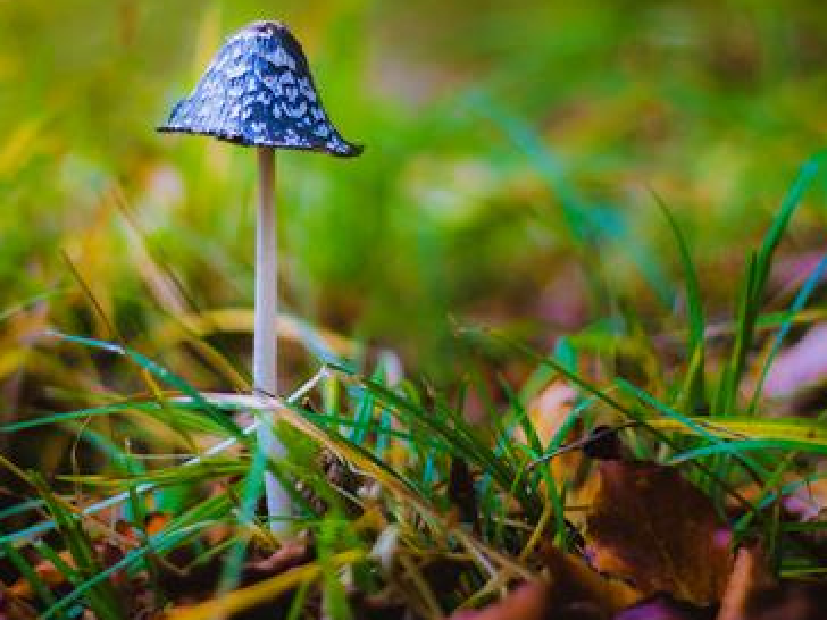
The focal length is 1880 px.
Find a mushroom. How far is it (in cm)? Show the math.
Location: (264, 121)
Opposite edges: (260, 21), (278, 534)
Apparent span = sqrt((278 - 260)**2 + (534 - 21)**2) = 513 px
Actual span ~ 12.6 cm
Depth = focal length * actual span / apparent span = 1880 * 12.6 / 513 = 46.2 cm
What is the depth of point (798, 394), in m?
0.611
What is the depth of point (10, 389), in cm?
59.9
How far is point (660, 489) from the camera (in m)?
0.479
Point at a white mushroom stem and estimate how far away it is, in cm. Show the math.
Location: (266, 334)
Opposite edges: (262, 148), (276, 534)
Apparent span = sqrt((276 - 262)**2 + (534 - 148)**2) = 386 px
Actual span ~ 9.8 cm
Depth = focal length * actual span / apparent span = 1880 * 9.8 / 386 = 47.7 cm
